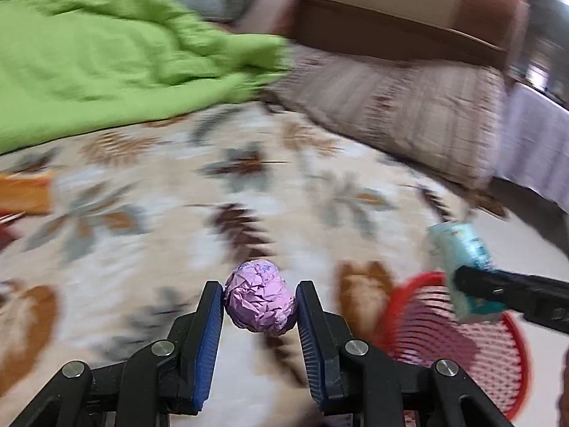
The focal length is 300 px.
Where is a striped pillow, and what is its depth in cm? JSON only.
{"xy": [400, 111], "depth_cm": 59.2}
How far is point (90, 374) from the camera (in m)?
0.064
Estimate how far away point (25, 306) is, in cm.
20.7
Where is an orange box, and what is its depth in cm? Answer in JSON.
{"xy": [16, 194], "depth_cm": 27.9}
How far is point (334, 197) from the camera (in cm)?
43.1
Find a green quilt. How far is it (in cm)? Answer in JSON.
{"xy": [41, 56], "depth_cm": 45.9}
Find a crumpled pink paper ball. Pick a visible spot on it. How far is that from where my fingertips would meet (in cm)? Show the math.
Where the fingertips would meet: at (259, 290), depth: about 13.1 cm
Crumpled pink paper ball: at (260, 304), depth: about 10.5 cm
Ahead = object depth - fingertip depth = 10.5 - 13.1 = -2.6 cm
Right of the fingertips: about 0.0 cm
Down from the fingertips: about -0.2 cm
Total distance = sqrt(ahead^2 + right^2 + down^2) = sqrt((-2.6)^2 + 0.0^2 + (-0.2)^2) = 2.6 cm
